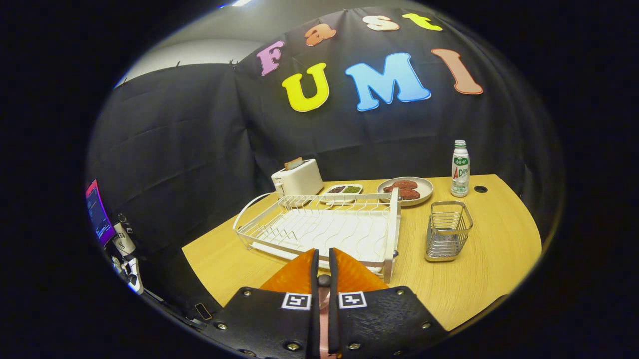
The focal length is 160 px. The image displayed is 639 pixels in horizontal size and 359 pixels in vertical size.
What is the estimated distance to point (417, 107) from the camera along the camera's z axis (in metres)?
0.52

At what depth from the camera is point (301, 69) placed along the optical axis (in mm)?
673

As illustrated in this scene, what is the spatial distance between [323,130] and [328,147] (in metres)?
0.10

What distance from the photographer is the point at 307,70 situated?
0.66 m

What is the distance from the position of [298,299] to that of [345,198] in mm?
407

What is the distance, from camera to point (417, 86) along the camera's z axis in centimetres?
46.6

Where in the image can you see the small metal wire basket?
[447,230]

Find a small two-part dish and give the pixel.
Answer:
(344, 191)

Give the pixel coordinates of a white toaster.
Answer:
(297,178)

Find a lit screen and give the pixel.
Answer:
(98,214)

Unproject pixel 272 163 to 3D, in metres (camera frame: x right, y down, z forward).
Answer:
(-0.353, -0.175, 1.051)

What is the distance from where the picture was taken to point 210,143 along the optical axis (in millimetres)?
796

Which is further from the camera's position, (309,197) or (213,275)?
(309,197)

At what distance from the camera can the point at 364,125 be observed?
67.7 centimetres

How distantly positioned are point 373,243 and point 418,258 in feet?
0.36

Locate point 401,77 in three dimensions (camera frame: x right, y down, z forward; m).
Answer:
(0.320, -0.523, 0.481)

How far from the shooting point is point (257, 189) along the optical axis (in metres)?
1.13

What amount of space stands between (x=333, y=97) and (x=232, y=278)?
0.88 meters

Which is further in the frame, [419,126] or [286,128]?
[286,128]

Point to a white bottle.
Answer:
[460, 168]

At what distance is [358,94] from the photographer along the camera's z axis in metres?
0.62

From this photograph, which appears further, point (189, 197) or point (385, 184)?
point (189, 197)

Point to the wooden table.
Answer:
(479, 269)
